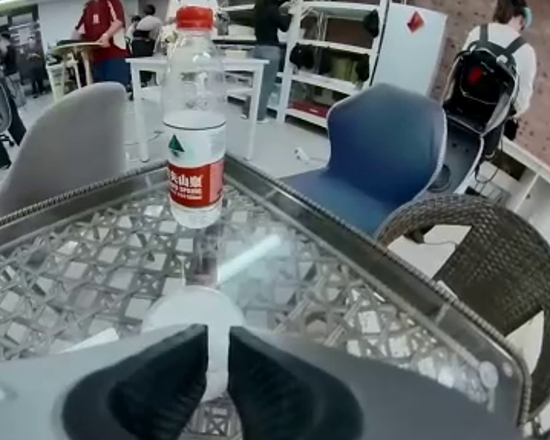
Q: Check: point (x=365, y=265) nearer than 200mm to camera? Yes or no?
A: no
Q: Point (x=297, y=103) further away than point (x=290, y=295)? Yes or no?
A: yes
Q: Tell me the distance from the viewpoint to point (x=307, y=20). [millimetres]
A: 2489
